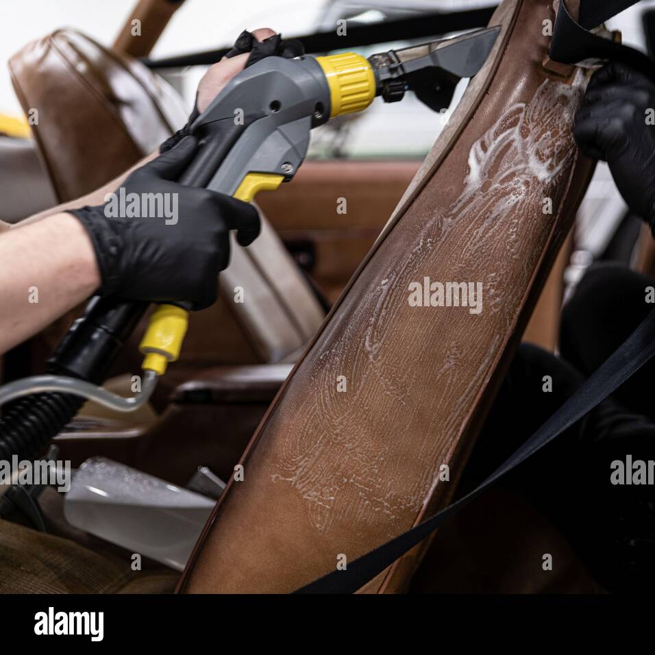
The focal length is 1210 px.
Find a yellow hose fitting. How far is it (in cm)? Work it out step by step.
Position in the image: (164, 338)
Edges: (151, 370), (175, 305)
Span in the image = √((175 − 151)² + (370 − 305)²) = 69 px
Physical span ≈ 5.7 cm
Distance = focal length × physical span / span in the image = 1210 × 5.7 / 69 = 100.0 cm
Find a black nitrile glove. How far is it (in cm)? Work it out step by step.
Position in the image: (166, 236)
Edges: (97, 255), (255, 209)
Span in the image = √((255 − 97)² + (255 − 209)²) = 165 px
Physical span ≈ 13.3 cm
Distance = focal length × physical span / span in the image = 1210 × 13.3 / 165 = 97.5 cm
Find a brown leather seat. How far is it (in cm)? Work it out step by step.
Position in the image: (118, 136)
Edges: (35, 43), (294, 355)
Span in the image = √((294 − 35)² + (355 − 43)²) = 405 px
Physical span ≈ 54.4 cm
Distance = focal length × physical span / span in the image = 1210 × 54.4 / 405 = 162.5 cm
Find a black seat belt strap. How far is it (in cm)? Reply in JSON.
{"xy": [557, 423], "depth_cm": 98.4}
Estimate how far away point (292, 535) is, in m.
1.01
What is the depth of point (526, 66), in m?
0.99
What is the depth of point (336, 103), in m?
1.04
